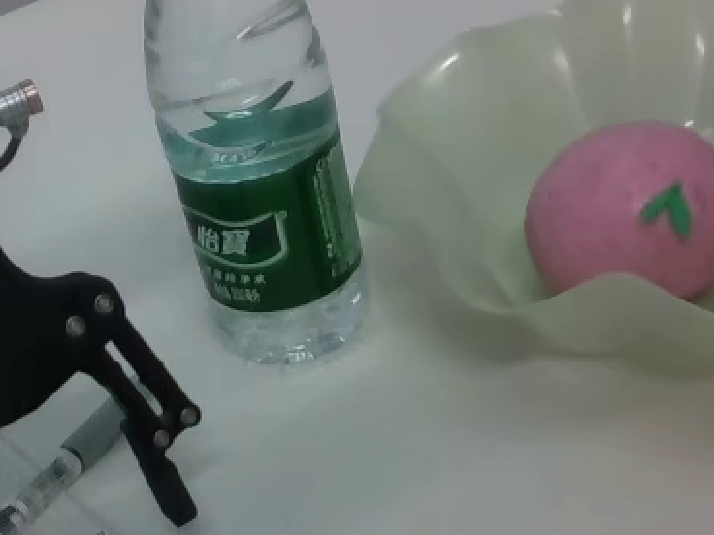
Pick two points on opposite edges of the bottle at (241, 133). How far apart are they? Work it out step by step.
True span: about 5.7 cm
Opposite edges: (166, 151), (336, 112)
Apparent span = sqrt((336 - 166)^2 + (151 - 112)^2) = 174 px
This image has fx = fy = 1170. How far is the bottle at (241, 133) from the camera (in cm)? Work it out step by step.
Distance = focal length * true span / apparent span = 1170 * 5.7 / 174 = 38.3 cm
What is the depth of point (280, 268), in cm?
40.2
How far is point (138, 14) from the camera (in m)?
0.752
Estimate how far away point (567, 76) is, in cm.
47.7
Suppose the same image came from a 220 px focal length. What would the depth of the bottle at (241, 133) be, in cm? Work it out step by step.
Distance = focal length * true span / apparent span = 220 * 5.7 / 174 = 7.2 cm
